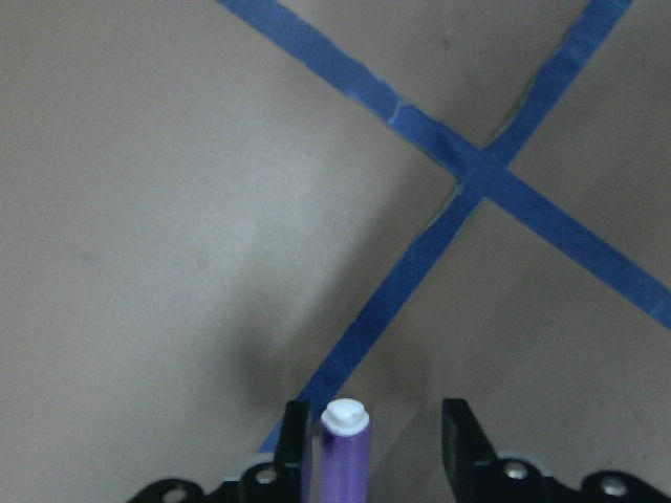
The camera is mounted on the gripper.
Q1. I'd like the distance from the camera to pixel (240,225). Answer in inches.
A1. Estimated at 5.9 inches.

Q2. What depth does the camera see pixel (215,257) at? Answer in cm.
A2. I'd estimate 15.2 centimeters.

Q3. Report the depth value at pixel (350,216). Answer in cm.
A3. 14.9 centimeters or so.

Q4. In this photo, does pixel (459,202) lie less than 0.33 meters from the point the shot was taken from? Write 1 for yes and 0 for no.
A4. 1

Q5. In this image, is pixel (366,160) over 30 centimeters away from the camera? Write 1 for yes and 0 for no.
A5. 0

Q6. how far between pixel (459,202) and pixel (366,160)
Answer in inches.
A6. Estimated: 1.2 inches.

